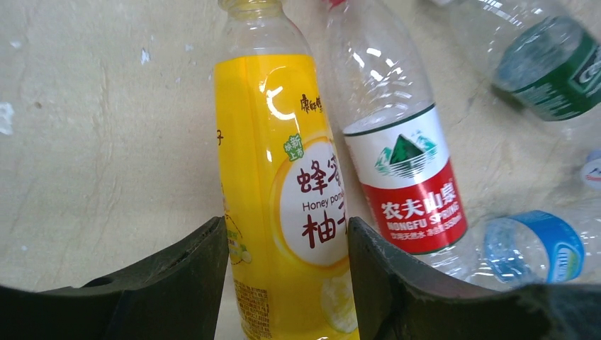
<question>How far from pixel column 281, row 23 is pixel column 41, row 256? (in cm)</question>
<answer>Straight line: 19.8 centimetres.</answer>
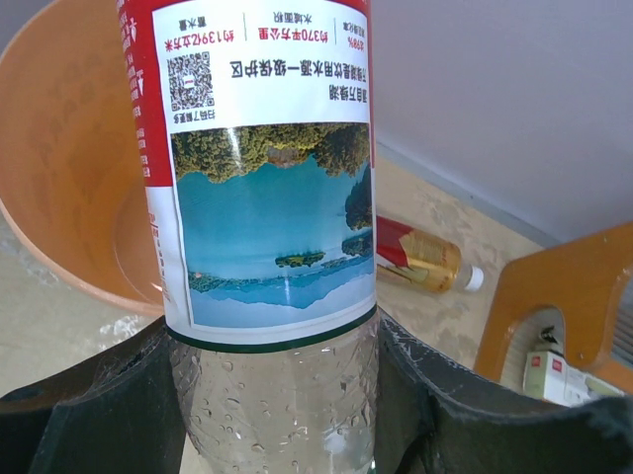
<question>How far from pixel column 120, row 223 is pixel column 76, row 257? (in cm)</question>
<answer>Straight line: 15.4 centimetres.</answer>
